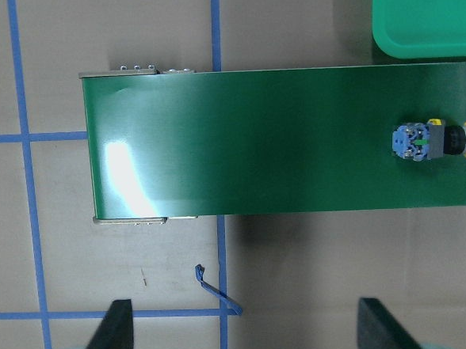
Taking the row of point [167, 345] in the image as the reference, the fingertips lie above it.
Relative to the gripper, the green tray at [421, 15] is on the right.
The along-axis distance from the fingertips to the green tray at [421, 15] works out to 11 in.
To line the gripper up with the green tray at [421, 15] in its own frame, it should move 9 in right and 8 in up.
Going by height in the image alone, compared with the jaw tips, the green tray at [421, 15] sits higher.
